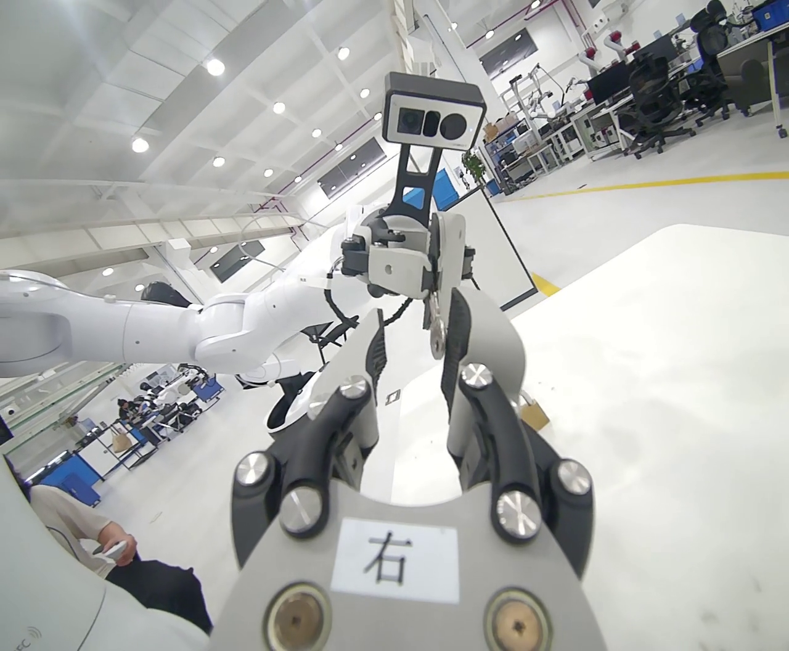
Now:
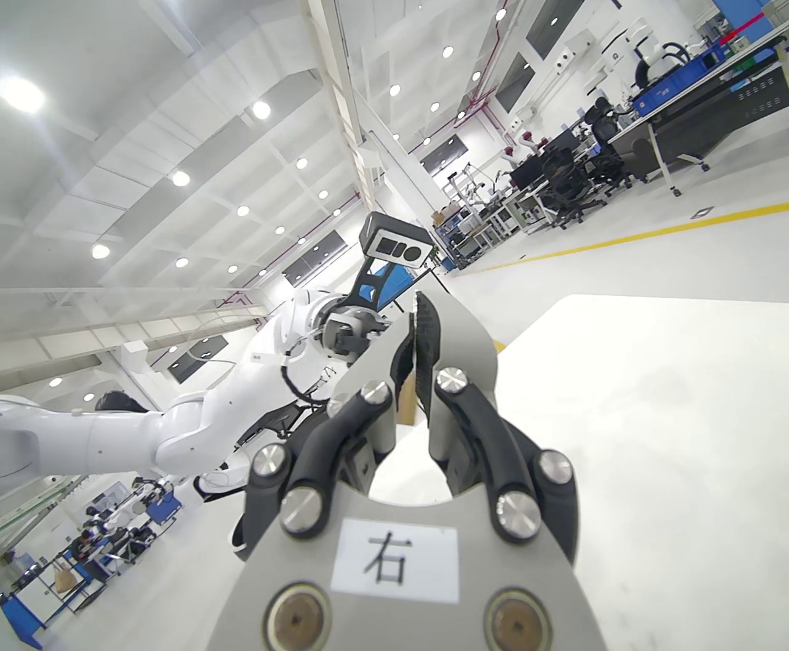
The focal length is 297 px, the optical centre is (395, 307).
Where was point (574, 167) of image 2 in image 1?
[667, 83]
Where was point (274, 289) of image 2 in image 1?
[309, 198]
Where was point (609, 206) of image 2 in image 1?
[698, 137]
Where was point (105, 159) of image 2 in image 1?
[137, 42]
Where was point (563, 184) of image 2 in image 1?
[649, 102]
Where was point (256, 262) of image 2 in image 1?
[291, 167]
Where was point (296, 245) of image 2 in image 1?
[333, 151]
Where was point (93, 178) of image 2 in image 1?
[126, 64]
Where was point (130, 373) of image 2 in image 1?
[175, 268]
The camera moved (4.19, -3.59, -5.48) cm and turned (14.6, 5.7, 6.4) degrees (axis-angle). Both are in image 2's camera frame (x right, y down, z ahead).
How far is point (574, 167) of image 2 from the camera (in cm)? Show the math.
Same point in image 1: (667, 83)
Lens distortion: too large to triangulate
Estimated depth ≈ 409.3 cm
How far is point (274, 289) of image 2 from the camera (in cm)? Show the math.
Same point in image 1: (309, 198)
Lens distortion: small
Without the rotation = (309, 198) rotated by (-14.6, -5.7, -6.4) degrees = (274, 287)
Shift in y = 287 − 289 = -2 px, too small to triangulate
Estimated depth ≈ 713.7 cm
